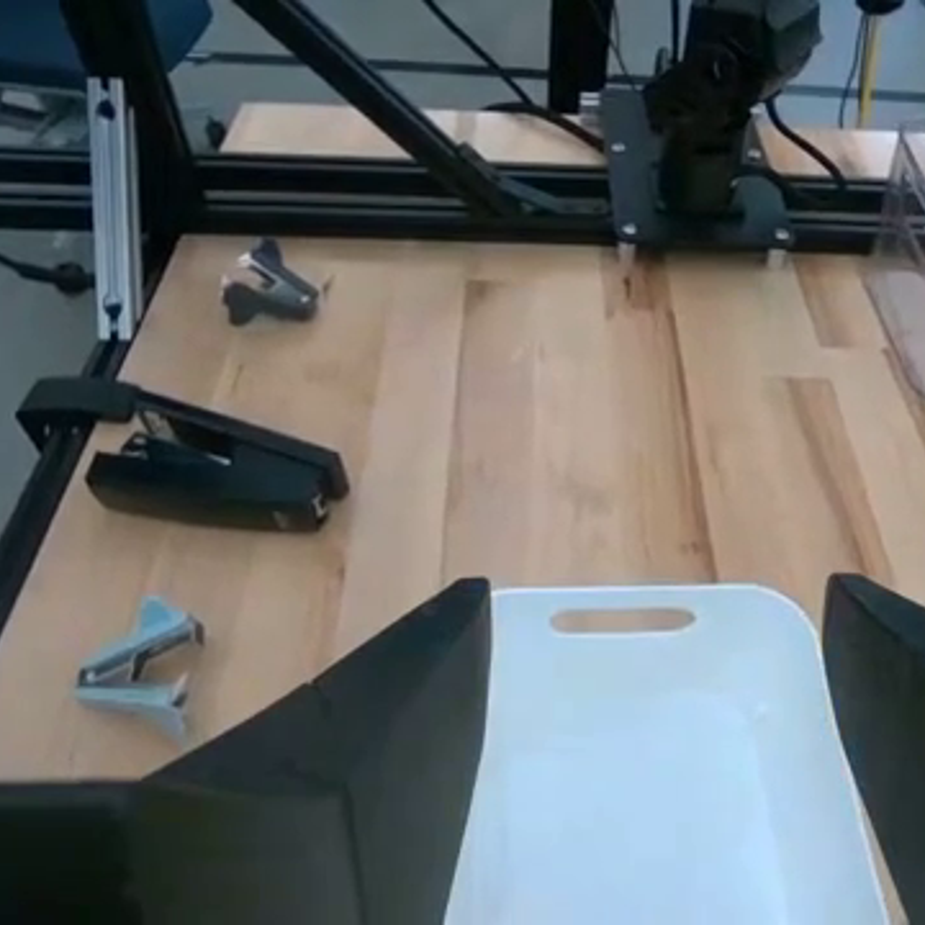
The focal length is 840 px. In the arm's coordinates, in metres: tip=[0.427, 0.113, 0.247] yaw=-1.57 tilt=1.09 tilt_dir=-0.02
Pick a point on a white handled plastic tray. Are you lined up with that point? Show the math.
White handled plastic tray: pixel (664, 810)
Going straight down, the gripper lands: below the picture
Gap right in the picture ≈ 0.034 m
Gap up in the picture ≈ 0.064 m
Picture right, in the arm's axes = (cos(yaw), sin(yaw)) = (cos(-1.57), sin(-1.57)) = (0.001, -1.000)
Picture up, in the arm's axes = (-sin(yaw), cos(yaw)) = (1.000, 0.001)
Move = gap right · picture right + gap up · picture up = 0.034 · (0.001, -1.000) + 0.064 · (1.000, 0.001) = (0.064, -0.034) m
New position = tip + move = (0.427, 0.113) + (0.064, -0.034) = (0.491, 0.079) m
Distance to move = √(0.064² + (-0.034)²) = 0.072 m
Lined up (within 0.02 m)? 0.072 ≥ 0.02, so no
